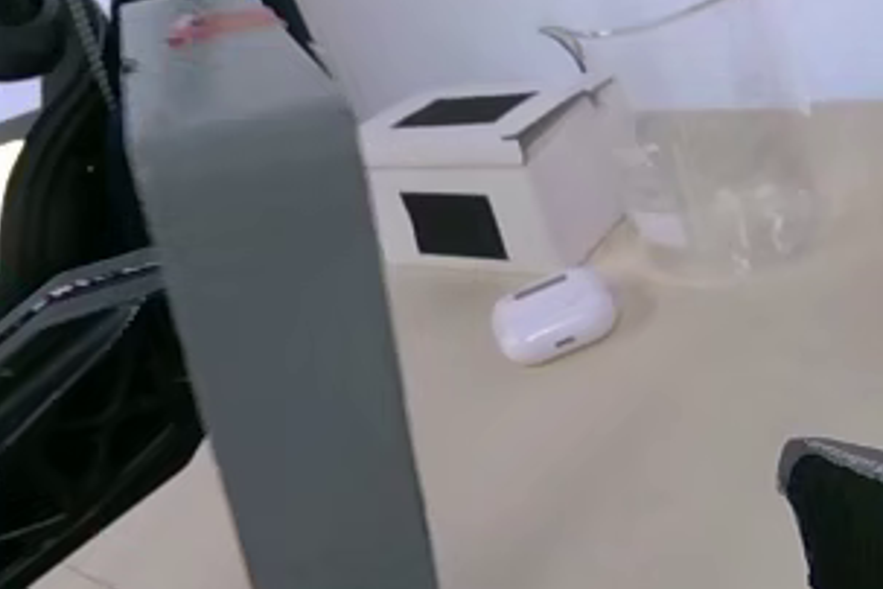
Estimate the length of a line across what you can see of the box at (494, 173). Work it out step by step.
True size ≈ 9.0 cm
Endpoints: (492, 86), (498, 261)
Size in pixels = √((498 - 492)² + (261 - 86)²) = 175 px
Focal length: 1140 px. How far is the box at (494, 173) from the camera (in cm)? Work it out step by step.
Distance = focal length × true size / size in pixels = 1140 × 9.0 / 175 = 58.6 cm
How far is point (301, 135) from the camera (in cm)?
7.5
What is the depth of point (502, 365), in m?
0.533
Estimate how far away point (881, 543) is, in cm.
8.5
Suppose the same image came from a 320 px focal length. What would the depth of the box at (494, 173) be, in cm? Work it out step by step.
Distance = focal length × true size / size in pixels = 320 × 9.0 / 175 = 16.5 cm
